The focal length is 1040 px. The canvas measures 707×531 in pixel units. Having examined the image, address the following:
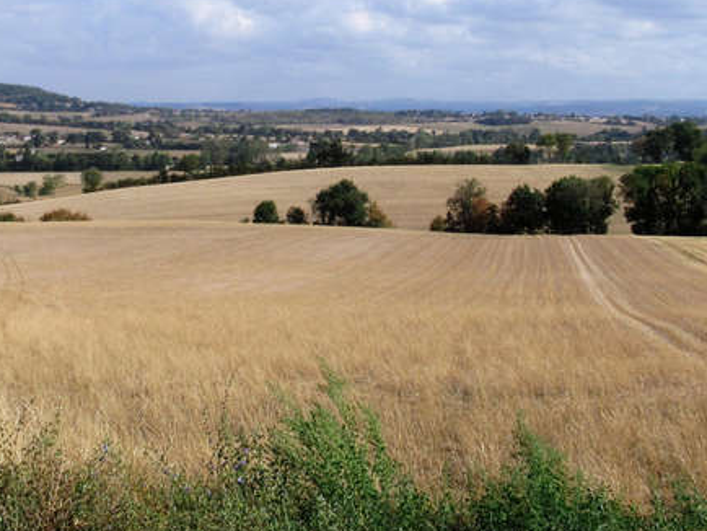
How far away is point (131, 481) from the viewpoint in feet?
20.3

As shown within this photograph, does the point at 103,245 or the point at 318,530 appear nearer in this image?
the point at 318,530

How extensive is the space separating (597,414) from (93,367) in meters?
6.74

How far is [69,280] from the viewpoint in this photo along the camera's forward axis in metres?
43.9

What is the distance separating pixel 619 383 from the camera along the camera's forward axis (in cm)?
1525

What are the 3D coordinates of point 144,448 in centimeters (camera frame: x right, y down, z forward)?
(-141, 122, 716)

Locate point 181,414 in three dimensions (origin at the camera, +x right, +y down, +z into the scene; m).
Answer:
(-1.60, 1.36, 9.85)

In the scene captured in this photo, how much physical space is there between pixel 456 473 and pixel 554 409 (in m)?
4.83

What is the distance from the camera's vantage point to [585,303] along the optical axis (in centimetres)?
3825

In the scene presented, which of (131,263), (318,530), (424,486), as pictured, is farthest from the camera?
(131,263)

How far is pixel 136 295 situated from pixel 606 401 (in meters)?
26.7

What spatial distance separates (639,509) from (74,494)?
11.2ft

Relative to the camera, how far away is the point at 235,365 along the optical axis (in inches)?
569

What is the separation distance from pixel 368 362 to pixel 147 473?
10.8 m

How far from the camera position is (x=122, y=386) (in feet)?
40.8

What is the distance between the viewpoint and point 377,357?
17642 mm

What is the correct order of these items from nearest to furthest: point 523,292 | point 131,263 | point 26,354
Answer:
1. point 26,354
2. point 523,292
3. point 131,263

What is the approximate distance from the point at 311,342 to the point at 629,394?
6.82 metres

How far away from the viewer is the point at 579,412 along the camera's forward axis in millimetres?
11596

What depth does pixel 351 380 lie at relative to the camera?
1516 cm

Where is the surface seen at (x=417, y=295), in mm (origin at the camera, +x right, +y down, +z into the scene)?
(2507, 1118, 41431)

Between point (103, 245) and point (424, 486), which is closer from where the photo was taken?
point (424, 486)

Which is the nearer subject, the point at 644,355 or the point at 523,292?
the point at 644,355
